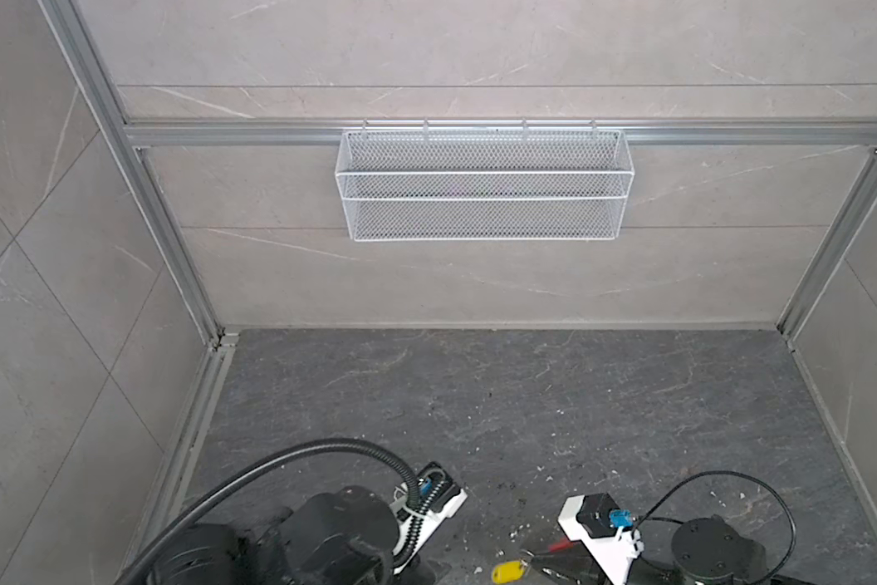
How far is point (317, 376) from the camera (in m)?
1.153
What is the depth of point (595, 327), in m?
1.235
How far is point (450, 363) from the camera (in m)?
1.176
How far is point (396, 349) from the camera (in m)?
1.200
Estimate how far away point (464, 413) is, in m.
1.097
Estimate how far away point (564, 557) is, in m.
0.612
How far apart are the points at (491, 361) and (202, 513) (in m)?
0.830
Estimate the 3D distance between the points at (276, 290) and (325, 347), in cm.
15.0
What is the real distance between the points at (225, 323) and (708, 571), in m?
1.082
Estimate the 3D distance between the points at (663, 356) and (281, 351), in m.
0.750
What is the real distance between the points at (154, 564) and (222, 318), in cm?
93.9
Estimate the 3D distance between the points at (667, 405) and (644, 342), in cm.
16.3
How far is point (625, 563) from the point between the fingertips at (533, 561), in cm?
10.6
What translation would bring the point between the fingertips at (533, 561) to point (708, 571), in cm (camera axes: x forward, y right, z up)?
-16.5, 12.3, 4.1
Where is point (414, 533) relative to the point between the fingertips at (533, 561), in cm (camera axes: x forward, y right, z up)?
-16.5, -11.1, 7.2
